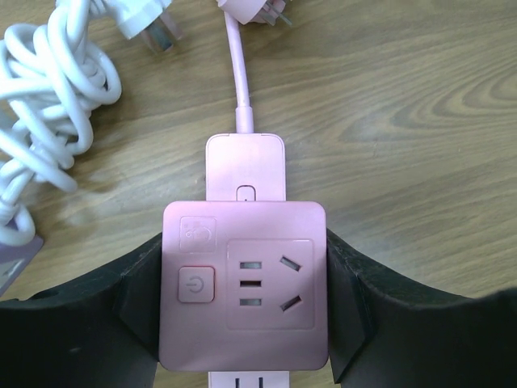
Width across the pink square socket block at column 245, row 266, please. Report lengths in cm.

5.7 centimetres

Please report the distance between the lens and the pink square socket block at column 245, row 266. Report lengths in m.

0.110 metres

